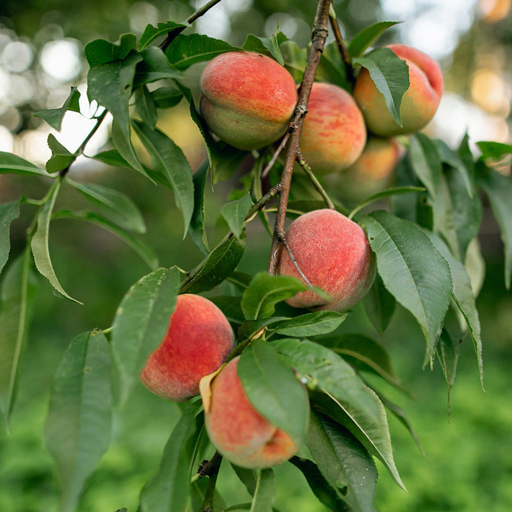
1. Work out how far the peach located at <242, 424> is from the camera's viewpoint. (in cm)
about 40.7 centimeters
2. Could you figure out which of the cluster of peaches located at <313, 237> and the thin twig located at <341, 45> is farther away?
the thin twig
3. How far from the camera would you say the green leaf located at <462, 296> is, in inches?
about 19.5 inches
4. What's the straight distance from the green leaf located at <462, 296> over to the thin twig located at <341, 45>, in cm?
about 23.1 centimeters
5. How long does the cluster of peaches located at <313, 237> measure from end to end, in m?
about 0.299 meters
